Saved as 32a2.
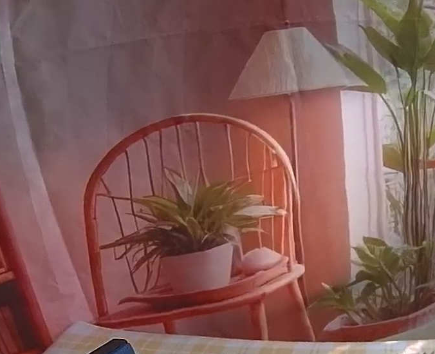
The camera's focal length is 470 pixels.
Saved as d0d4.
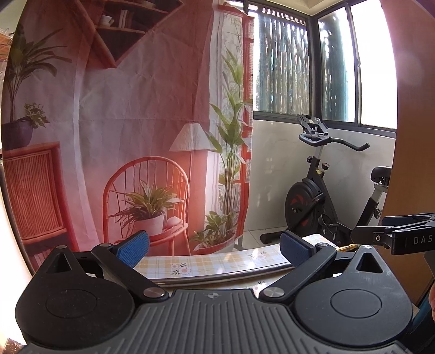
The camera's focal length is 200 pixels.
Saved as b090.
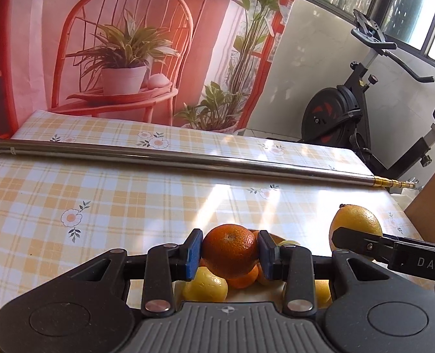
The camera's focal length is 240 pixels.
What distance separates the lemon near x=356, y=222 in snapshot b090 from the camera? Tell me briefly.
About 19 cm.
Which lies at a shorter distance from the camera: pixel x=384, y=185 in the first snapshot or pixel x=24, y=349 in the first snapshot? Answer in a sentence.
Pixel x=24, y=349 in the first snapshot sits closer.
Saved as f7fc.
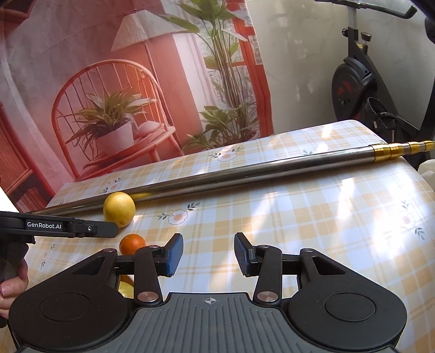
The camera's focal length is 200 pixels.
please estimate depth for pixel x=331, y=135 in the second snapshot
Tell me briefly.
Depth: 143 cm.
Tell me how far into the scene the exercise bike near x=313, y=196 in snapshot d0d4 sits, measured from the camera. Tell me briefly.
134 cm, roughly.
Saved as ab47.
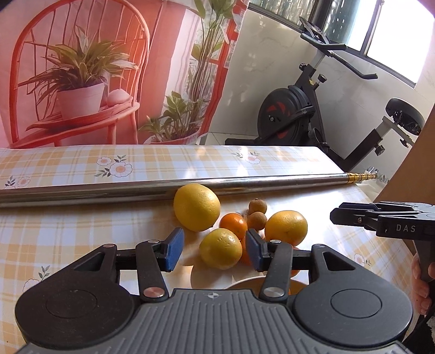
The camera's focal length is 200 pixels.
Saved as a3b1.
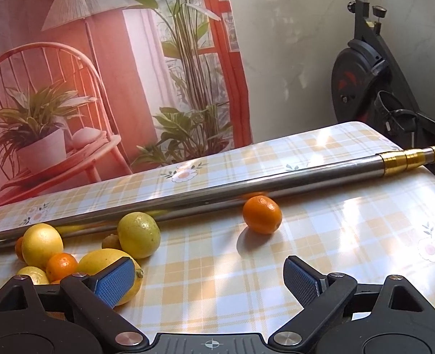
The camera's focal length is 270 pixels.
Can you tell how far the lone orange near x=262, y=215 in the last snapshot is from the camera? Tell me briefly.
Looks like 25 cm.
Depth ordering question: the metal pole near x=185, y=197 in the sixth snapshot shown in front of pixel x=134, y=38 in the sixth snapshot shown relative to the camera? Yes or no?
Yes.
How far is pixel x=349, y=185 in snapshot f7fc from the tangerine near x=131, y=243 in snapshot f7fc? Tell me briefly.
Roughly 31 cm.
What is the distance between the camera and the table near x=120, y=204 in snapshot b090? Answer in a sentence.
It's roughly 33 cm from the lens.
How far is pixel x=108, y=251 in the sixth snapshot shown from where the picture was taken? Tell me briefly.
Estimated at 22 cm.
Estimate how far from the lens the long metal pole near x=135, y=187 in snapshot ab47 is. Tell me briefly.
Depth: 25 cm.
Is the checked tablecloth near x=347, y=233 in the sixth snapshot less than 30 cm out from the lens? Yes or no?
Yes.
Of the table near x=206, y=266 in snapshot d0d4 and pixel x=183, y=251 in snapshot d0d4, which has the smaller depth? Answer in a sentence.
It's the table near x=206, y=266 in snapshot d0d4.
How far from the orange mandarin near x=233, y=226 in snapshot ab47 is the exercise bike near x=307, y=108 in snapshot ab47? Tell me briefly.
~106 cm
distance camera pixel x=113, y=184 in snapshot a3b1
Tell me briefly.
Depth: 43 cm.
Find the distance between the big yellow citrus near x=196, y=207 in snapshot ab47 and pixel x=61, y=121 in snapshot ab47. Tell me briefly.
roughly 45 cm
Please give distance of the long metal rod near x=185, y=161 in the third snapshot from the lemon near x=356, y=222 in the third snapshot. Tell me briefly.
About 29 cm apart.
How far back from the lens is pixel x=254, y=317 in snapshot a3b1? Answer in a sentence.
The depth is 19 cm.
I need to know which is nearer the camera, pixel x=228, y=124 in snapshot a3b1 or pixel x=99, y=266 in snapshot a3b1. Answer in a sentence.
Pixel x=99, y=266 in snapshot a3b1 sits closer.
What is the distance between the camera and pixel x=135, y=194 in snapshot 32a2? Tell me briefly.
85 cm.
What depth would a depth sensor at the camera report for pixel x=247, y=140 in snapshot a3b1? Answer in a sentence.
Its depth is about 107 cm.
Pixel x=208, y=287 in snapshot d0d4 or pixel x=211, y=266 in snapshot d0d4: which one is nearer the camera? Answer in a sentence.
It looks like pixel x=208, y=287 in snapshot d0d4 is nearer.
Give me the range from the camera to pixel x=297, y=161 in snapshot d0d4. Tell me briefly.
Close to 172 cm.
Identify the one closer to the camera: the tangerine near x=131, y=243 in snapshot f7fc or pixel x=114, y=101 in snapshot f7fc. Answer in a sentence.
The nearer one is the tangerine near x=131, y=243 in snapshot f7fc.
